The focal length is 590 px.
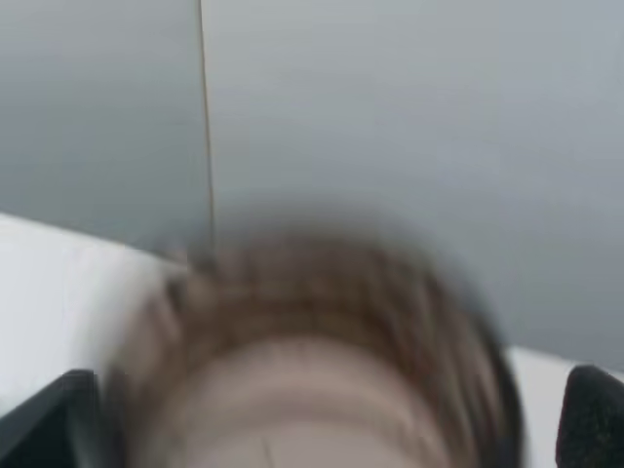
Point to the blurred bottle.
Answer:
(322, 362)

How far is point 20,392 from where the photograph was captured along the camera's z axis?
30.7 centimetres

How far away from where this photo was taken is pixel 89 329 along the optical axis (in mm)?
344

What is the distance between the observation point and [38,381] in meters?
0.31

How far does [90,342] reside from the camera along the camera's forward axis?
338 mm
